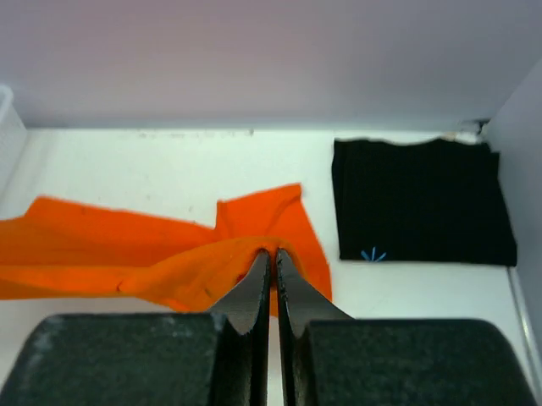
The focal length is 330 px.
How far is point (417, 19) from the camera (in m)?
0.48
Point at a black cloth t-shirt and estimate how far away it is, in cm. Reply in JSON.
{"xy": [422, 202], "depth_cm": 57.7}
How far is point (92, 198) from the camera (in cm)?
64.4
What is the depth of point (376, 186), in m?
0.59
